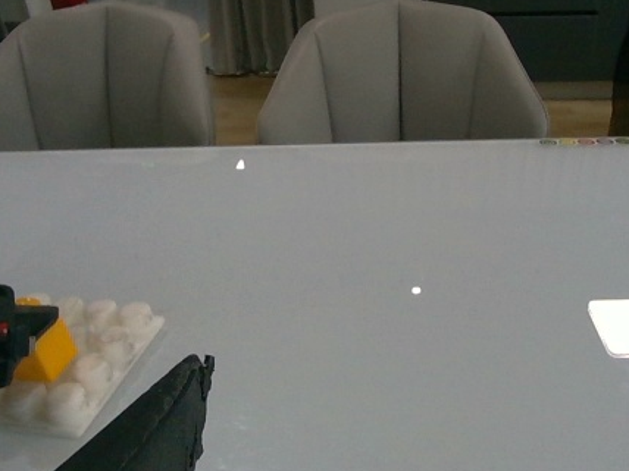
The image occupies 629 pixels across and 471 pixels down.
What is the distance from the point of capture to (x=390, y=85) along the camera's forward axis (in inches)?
38.99

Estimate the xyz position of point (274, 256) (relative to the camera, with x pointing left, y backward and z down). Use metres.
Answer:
(0.042, -0.633, 0.022)

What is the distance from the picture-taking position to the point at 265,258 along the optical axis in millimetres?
632

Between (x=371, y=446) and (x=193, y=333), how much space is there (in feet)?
0.650

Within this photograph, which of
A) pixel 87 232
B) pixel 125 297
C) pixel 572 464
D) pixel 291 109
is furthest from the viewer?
pixel 291 109

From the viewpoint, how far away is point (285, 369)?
1.575 feet

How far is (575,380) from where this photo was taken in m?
0.439

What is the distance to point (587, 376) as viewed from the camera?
442 mm

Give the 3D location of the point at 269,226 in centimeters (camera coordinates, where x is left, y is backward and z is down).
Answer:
(5.1, -69.3, -1.0)

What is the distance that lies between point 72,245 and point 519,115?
668 millimetres

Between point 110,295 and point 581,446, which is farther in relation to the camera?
point 110,295

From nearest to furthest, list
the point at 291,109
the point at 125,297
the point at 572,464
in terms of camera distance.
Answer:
1. the point at 572,464
2. the point at 125,297
3. the point at 291,109

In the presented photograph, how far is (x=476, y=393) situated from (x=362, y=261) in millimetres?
211

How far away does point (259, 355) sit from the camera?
495 mm

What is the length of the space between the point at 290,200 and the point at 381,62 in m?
0.373

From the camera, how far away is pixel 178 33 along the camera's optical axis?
1.004 meters

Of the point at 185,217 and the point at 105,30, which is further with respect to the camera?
the point at 105,30

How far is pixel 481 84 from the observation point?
3.119ft

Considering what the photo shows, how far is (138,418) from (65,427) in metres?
0.383

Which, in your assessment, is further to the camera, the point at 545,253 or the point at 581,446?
the point at 545,253

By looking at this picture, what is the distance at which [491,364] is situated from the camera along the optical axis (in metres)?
0.464

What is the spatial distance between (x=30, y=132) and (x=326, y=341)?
2.787 feet

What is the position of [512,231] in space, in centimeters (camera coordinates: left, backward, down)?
(-22.3, -64.3, -0.5)
